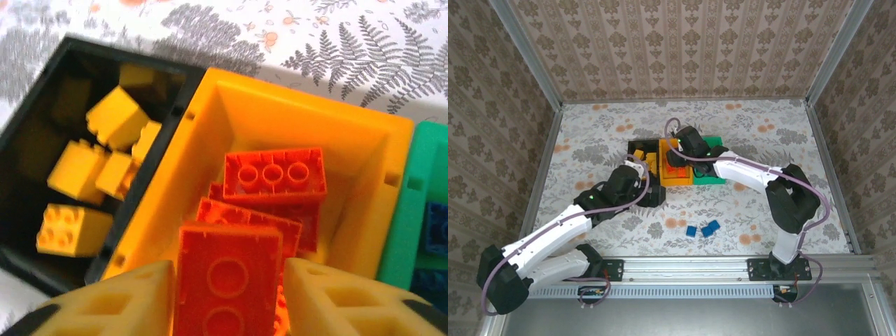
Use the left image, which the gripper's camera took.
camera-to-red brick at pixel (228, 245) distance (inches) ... 3
